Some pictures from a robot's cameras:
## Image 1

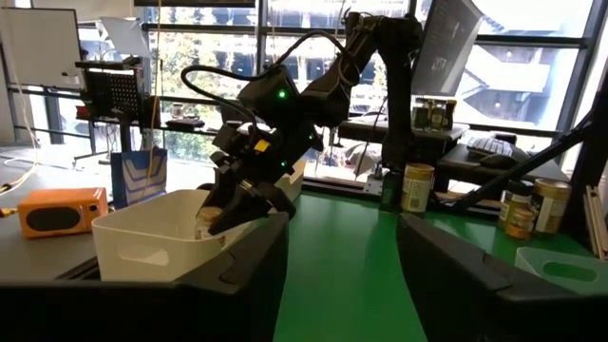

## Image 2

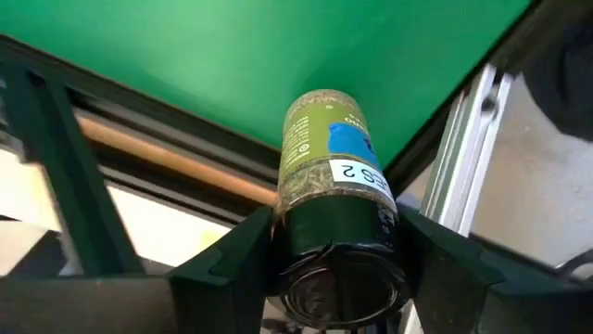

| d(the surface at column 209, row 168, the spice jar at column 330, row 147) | 0.4 feet |
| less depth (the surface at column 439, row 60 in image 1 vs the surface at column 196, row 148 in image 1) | the surface at column 439, row 60 in image 1 |
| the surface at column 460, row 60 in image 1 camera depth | 4.3 feet |
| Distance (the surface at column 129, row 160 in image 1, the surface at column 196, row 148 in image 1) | 2.5 feet |
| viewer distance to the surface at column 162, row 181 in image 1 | 9.7 feet |
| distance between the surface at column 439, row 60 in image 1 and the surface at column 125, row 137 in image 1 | 8.3 feet |
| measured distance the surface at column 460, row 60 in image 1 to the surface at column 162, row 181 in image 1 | 8.8 feet |
